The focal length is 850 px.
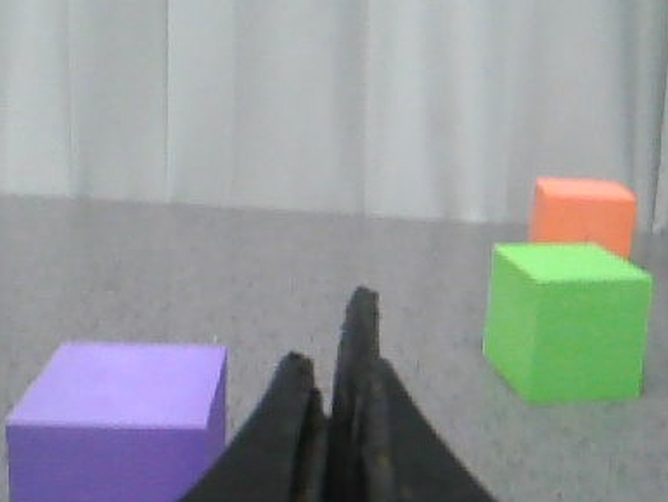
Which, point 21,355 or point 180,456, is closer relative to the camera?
point 180,456

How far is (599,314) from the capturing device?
409 millimetres

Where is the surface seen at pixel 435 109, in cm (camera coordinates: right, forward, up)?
(9.1, 75.6, 12.7)

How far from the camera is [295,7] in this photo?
741 mm

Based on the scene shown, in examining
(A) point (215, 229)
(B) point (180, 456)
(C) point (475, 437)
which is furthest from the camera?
(A) point (215, 229)

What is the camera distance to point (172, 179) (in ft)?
2.582

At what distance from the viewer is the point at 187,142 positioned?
2.550 ft

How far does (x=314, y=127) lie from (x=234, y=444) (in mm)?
683

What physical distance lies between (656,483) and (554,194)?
11.38 inches

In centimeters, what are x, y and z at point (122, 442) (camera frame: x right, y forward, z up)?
(-6.3, 25.6, -5.7)

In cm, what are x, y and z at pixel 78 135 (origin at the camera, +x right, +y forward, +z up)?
(-23.5, 78.4, 10.6)

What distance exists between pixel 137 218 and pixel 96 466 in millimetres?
491

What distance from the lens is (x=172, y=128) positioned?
775 millimetres

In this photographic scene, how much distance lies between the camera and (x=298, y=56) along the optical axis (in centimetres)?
75.1

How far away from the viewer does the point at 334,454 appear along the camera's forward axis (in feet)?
0.387

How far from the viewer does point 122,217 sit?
28.93 inches

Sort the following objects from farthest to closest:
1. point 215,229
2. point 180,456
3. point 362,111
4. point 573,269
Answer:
point 362,111 → point 215,229 → point 573,269 → point 180,456

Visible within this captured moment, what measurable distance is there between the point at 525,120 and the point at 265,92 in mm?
233

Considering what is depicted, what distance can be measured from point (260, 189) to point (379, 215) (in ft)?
0.371

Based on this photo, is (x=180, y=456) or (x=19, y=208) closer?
(x=180, y=456)

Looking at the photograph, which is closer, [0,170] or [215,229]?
[215,229]

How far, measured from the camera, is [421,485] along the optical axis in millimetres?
84

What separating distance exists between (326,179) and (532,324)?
395mm
